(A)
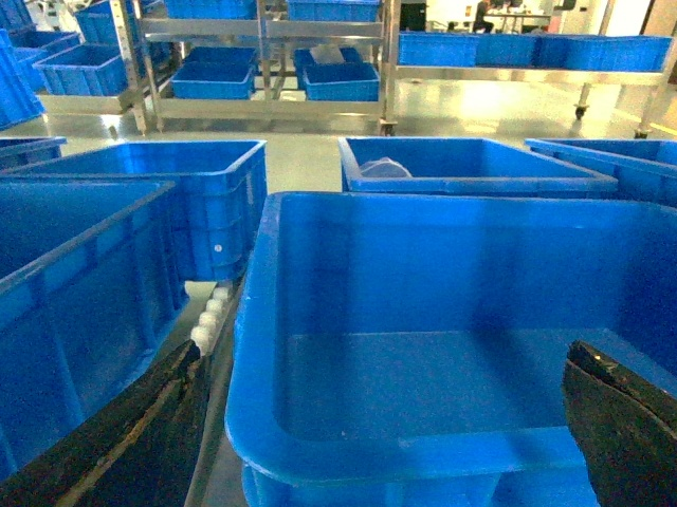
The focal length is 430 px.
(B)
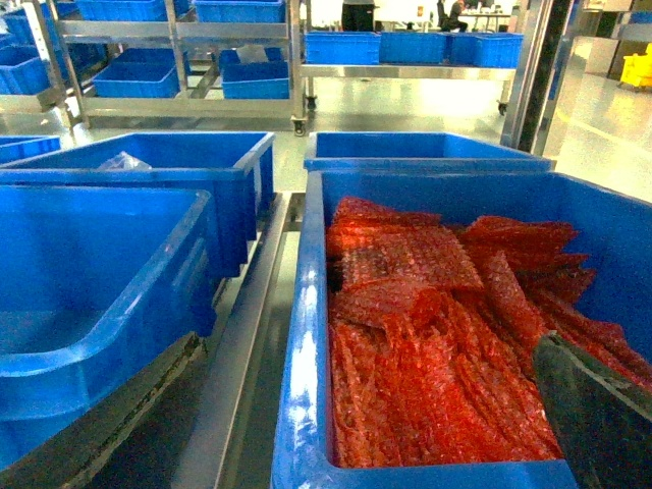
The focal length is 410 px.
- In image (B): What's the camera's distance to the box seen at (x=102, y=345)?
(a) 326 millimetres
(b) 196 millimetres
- b
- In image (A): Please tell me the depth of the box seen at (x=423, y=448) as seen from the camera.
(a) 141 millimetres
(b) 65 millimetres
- a
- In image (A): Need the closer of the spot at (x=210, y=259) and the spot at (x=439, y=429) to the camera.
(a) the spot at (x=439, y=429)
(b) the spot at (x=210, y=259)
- a
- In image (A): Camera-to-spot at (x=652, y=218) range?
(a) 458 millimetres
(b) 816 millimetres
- a
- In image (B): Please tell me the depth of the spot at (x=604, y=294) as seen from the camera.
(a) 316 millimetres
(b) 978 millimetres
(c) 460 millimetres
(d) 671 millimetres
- c
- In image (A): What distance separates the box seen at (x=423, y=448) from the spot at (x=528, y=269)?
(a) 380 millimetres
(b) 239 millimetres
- a
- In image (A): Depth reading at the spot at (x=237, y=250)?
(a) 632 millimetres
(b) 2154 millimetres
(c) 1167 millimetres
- a
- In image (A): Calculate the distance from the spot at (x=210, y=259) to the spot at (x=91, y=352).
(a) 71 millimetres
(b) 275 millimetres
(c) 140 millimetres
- b
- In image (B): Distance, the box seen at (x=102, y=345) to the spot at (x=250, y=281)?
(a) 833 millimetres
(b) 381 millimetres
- b
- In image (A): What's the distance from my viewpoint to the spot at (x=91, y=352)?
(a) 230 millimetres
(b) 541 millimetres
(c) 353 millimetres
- c
